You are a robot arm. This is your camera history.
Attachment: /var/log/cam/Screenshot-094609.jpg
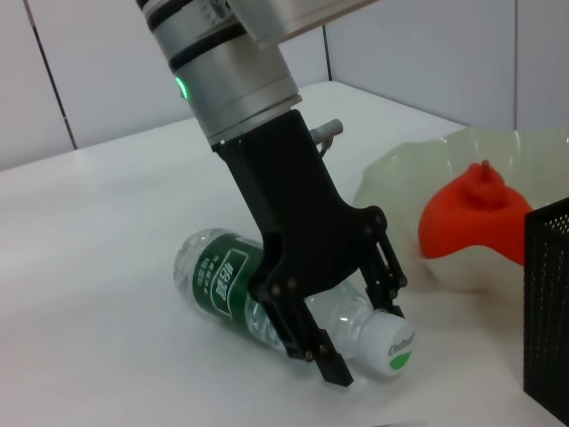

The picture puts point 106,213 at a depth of 63.9cm.
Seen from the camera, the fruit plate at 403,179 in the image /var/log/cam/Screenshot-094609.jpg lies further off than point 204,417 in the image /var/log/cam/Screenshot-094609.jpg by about 15.0cm.
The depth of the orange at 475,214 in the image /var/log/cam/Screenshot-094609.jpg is 41.2cm.
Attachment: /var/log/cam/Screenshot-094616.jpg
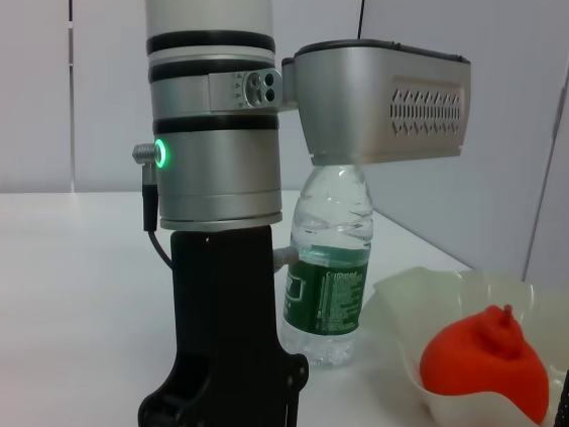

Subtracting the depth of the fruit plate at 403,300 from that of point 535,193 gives 11.7cm.
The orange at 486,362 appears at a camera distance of 38.9cm.
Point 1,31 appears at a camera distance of 75.4cm.
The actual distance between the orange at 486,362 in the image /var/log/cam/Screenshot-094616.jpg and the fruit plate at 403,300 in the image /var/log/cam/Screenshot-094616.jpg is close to 10.5cm.
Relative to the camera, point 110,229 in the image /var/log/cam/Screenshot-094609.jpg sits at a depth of 60.5cm.
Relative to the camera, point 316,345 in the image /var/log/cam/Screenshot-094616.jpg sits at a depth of 45.0cm.
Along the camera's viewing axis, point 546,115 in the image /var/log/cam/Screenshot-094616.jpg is 59.0cm out.
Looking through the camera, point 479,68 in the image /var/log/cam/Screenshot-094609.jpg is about 64.8cm away.
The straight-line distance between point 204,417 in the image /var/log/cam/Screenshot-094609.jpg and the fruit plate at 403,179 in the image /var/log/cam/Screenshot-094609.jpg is 25.5cm.
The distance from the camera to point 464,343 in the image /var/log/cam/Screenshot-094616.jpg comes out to 40.7cm.
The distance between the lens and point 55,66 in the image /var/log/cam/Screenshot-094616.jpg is 78.6cm.
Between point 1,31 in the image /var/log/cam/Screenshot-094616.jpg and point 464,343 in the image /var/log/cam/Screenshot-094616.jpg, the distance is 65.7cm.
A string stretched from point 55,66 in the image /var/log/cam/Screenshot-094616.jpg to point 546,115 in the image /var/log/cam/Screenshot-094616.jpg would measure 58.6cm.
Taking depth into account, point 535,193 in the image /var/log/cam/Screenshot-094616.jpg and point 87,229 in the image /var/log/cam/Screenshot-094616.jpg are 47.9cm apart.
